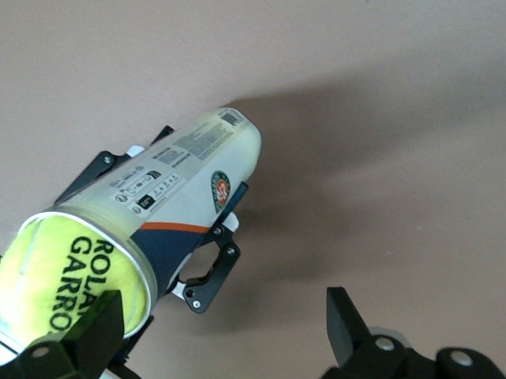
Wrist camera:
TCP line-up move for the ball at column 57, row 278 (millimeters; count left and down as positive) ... (+63, -20)
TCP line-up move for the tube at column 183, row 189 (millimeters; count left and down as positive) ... (+22, -46)
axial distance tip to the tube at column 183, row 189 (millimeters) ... 23
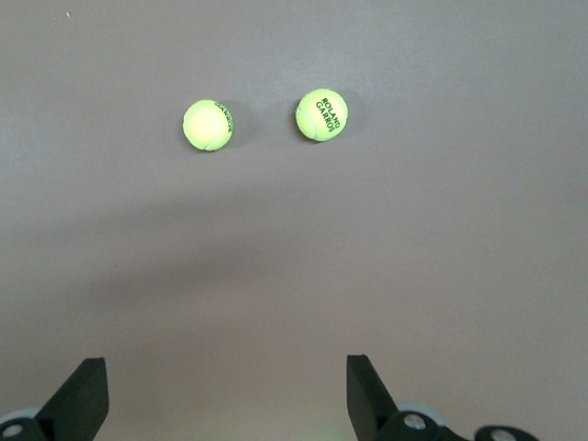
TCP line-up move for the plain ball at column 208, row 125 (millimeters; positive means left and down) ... (+45, -131)
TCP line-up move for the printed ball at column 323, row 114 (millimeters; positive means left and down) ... (-105, -146)
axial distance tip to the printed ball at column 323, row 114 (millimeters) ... 383
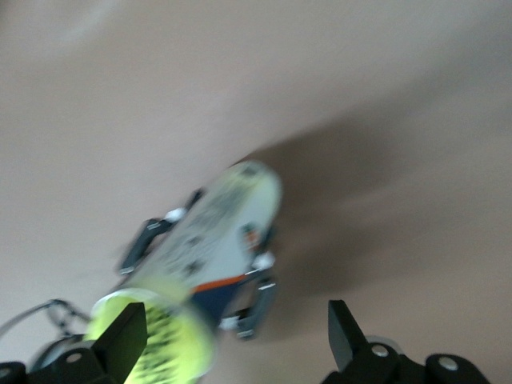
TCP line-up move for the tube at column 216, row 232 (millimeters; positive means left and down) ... (+18, -26)
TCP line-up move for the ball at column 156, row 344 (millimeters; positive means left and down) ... (+46, +25)
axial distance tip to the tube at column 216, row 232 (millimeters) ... 57
